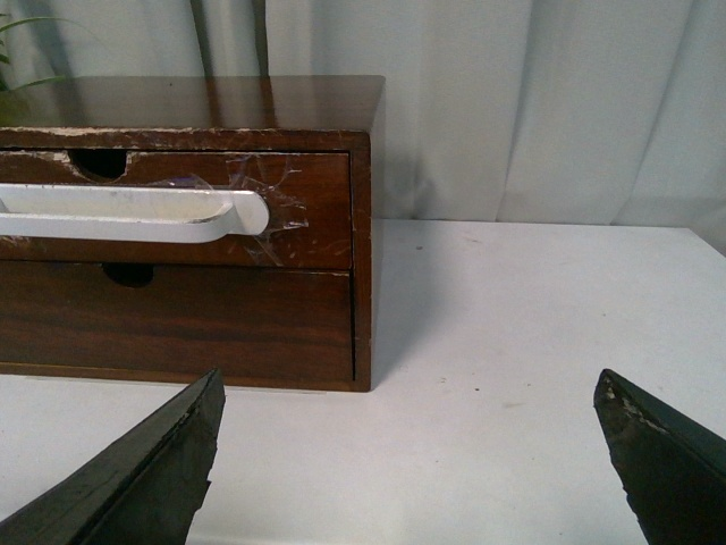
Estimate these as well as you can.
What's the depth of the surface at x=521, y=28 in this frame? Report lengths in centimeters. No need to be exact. It's 51 cm away.
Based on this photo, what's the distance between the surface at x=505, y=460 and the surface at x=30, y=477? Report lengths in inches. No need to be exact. Straight line: 13 in.
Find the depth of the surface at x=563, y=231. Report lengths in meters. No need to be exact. Close to 0.63 m.
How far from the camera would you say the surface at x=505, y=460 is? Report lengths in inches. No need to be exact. Roughly 12 in.
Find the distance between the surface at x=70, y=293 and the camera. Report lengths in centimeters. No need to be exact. It's 34 cm away.
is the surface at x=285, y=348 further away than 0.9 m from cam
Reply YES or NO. NO.
